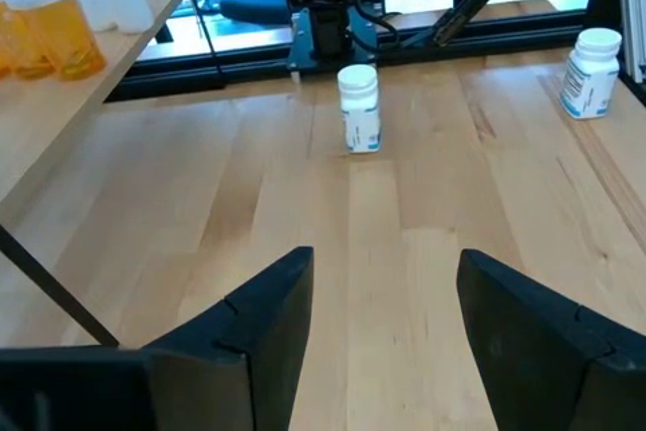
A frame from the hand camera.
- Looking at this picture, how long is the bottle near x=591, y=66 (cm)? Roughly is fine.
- 9 cm.
